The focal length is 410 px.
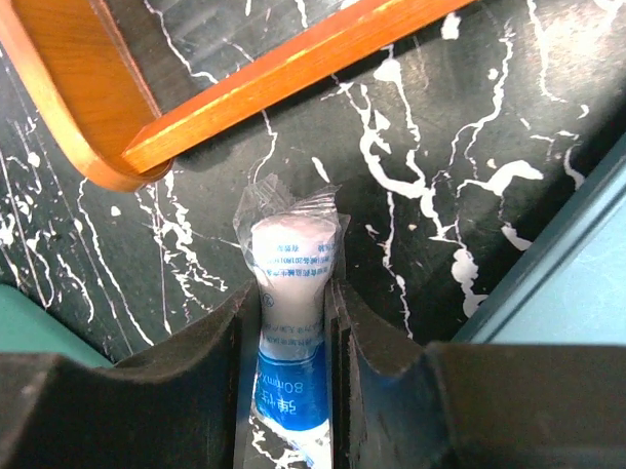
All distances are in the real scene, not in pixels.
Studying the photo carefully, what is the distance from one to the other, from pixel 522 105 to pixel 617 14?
0.094ft

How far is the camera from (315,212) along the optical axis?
0.446 feet

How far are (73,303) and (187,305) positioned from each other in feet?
0.250

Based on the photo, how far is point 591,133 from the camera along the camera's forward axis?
11.3cm

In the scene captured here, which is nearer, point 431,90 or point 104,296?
point 431,90

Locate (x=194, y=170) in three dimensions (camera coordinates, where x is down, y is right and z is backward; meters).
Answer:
(-0.025, -0.047, -0.162)

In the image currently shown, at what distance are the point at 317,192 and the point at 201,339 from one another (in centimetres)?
7.5

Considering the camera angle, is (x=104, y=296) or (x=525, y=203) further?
(x=104, y=296)

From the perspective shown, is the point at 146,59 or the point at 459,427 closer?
the point at 459,427

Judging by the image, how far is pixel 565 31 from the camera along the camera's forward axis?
0.352ft

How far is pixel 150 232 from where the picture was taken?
181 millimetres

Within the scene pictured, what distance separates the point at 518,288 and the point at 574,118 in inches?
2.02

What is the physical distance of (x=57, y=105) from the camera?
12.0cm

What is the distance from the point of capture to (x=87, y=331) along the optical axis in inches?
8.74

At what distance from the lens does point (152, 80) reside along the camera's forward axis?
6.01 inches

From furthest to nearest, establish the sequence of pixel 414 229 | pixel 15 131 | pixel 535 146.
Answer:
pixel 15 131 → pixel 414 229 → pixel 535 146

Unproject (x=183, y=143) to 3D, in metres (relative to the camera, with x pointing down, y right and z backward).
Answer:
(-0.028, -0.040, -0.126)

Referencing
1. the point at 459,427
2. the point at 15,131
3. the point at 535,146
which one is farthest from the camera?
the point at 15,131

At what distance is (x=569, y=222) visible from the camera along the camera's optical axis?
0.324 feet

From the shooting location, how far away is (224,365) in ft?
0.256

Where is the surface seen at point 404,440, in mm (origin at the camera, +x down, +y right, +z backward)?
(22, 10, -43)

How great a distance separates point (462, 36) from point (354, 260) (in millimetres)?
81

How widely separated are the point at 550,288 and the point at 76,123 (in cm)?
15.6
